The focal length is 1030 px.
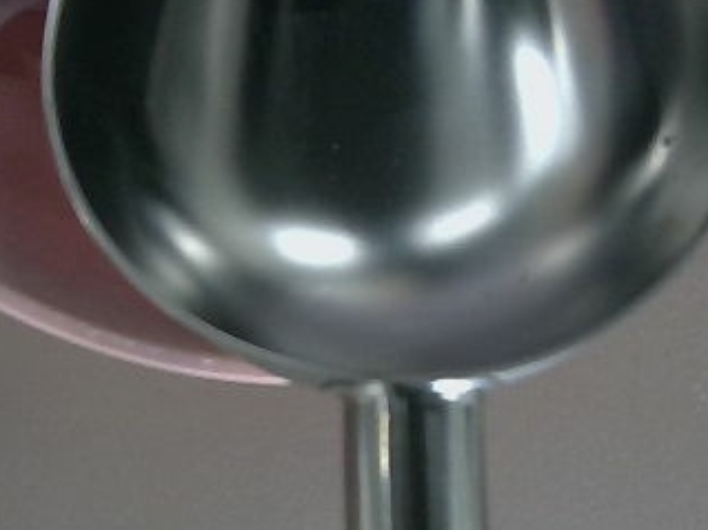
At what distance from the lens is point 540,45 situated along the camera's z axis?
0.578 feet

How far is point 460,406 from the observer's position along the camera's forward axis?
0.395 ft

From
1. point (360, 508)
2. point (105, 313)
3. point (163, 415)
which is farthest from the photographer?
point (163, 415)

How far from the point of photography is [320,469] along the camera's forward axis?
0.27 m

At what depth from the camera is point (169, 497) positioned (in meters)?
0.26

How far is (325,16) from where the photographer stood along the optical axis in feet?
0.58

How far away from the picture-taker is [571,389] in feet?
0.93

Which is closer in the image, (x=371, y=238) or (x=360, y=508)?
(x=360, y=508)

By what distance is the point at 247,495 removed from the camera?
0.873ft

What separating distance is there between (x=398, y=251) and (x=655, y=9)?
6.2 centimetres

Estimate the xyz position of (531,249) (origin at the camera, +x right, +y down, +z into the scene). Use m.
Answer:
(0.028, -0.002, 0.162)

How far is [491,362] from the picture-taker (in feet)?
0.48

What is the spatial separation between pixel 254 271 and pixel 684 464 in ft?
0.61

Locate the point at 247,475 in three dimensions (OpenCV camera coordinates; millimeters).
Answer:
(-28, 55, 265)

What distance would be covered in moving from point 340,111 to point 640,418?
0.16 m

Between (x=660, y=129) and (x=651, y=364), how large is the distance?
0.440ft

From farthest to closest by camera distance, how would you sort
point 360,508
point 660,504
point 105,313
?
point 660,504 → point 105,313 → point 360,508

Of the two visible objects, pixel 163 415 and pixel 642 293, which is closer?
pixel 642 293

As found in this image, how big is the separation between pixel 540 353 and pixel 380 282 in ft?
0.09

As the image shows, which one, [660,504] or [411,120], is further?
[660,504]

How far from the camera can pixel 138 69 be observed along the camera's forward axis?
6.35 inches

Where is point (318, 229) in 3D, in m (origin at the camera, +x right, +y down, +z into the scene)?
(-0.006, -0.006, 0.161)

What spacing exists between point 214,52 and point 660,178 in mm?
75
